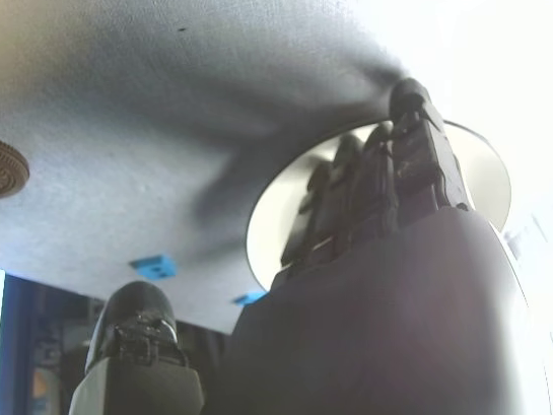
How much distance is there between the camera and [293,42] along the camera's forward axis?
13.1 centimetres

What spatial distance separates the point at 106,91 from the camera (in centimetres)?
13.3

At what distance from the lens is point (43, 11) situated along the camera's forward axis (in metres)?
0.10

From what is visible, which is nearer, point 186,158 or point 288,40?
point 288,40

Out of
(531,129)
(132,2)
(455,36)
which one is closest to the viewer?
(132,2)

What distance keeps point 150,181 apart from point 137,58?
81 millimetres

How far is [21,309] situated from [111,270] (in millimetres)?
322

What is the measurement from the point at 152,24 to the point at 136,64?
0.02 m

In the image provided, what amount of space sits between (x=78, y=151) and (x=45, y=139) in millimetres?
14

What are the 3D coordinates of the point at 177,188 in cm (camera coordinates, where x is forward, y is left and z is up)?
(20.4, 5.9, 1.2)

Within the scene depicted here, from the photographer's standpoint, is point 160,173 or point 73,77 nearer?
point 73,77

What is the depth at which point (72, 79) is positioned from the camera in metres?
0.12

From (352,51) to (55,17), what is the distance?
107mm

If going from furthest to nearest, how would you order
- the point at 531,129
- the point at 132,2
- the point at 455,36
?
1. the point at 531,129
2. the point at 455,36
3. the point at 132,2

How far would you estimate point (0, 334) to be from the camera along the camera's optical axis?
0.45 meters

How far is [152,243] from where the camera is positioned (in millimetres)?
265

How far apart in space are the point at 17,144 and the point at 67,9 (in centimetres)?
7.3

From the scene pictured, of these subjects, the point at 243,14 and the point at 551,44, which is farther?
the point at 551,44

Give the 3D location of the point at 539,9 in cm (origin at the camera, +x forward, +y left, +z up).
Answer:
(14.0, -11.7, 8.9)

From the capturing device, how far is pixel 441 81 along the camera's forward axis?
6.62 inches

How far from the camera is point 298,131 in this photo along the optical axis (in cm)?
18.0

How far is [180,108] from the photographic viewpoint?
0.15 m

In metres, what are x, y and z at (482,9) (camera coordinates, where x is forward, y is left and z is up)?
(0.135, -0.087, 0.084)
